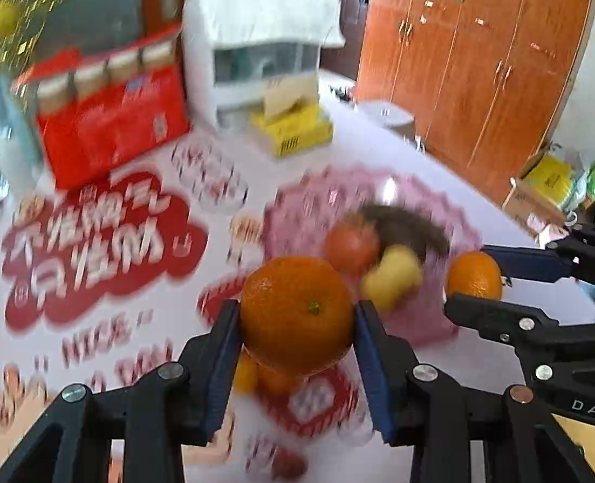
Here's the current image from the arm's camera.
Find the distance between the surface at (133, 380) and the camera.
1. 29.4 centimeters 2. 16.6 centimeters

1

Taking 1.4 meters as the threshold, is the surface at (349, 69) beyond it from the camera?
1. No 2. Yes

2

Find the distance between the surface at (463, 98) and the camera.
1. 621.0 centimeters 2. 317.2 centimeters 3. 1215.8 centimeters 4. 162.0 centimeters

4

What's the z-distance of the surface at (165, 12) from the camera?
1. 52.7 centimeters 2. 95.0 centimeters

1

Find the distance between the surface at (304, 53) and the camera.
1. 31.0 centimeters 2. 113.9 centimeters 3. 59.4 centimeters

3

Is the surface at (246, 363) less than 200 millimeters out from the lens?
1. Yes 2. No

2

